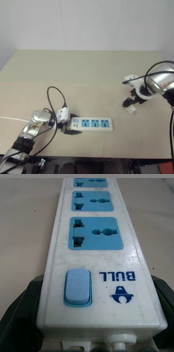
(1) Which one is farther, camera-wise: the blue switch located at x=77, y=287 or the surface at x=0, y=267?
Solution: The surface at x=0, y=267
(2) What's the depth to the surface at x=24, y=251, in inches?
Solution: 4.8 inches
(3) between the surface at x=86, y=212 and the surface at x=91, y=268 which is further from camera
Solution: The surface at x=86, y=212
(4) Would you say the surface at x=54, y=336 lies more than 3 inches from where the camera is? True or false?
Solution: False
(5) Work out how far the surface at x=49, y=301 is from the camera's viewpoint. [inches]
Solution: 2.5 inches
(6) Is the surface at x=66, y=286 less than 6 inches away from where the picture was taken? True or false?
Solution: True
